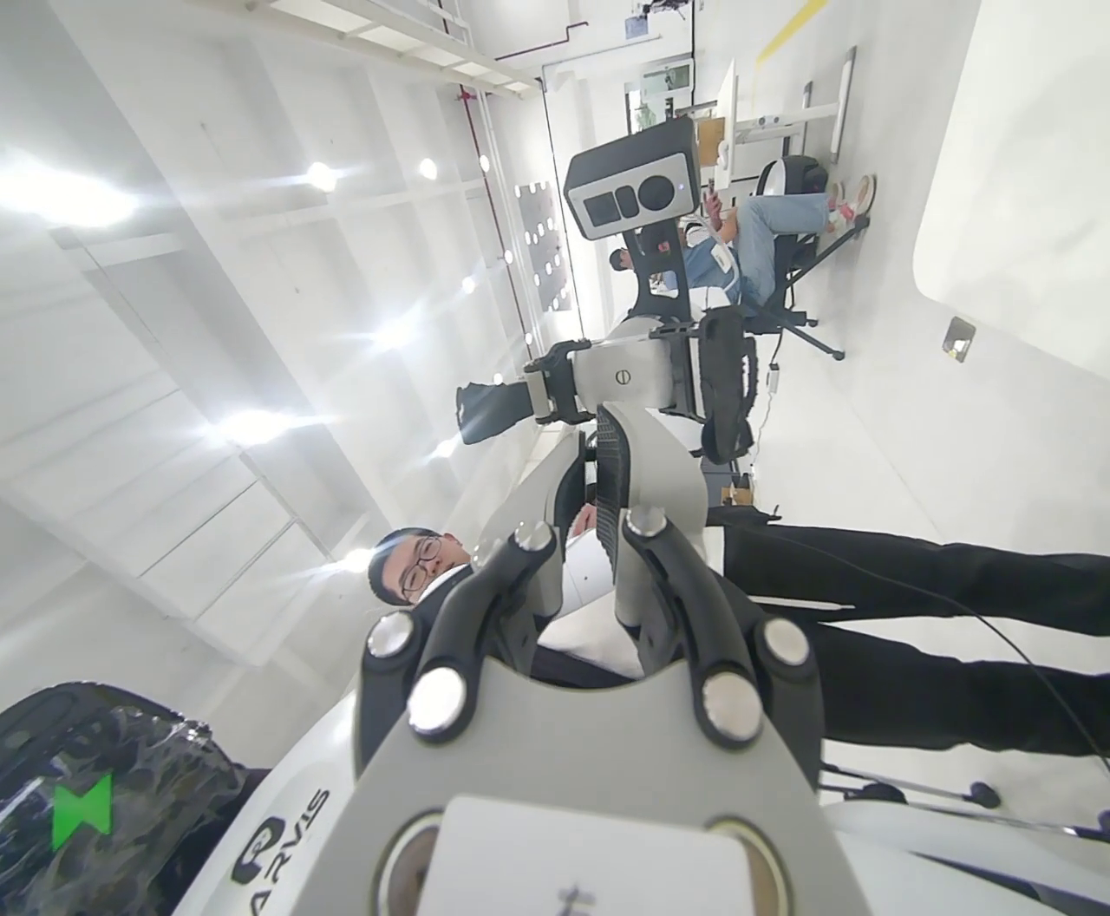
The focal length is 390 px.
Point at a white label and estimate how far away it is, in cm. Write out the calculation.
Pixel: (503, 857)
Endpoints: (434, 856), (745, 856)
Size in pixels = 745 - 434 = 311 px
True size ≈ 3.5 cm
Depth = focal length · true size / size in pixels = 390 · 3.5 / 311 = 4.4 cm
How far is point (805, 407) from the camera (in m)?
2.776
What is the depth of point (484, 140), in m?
5.274
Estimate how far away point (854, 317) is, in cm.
205.0
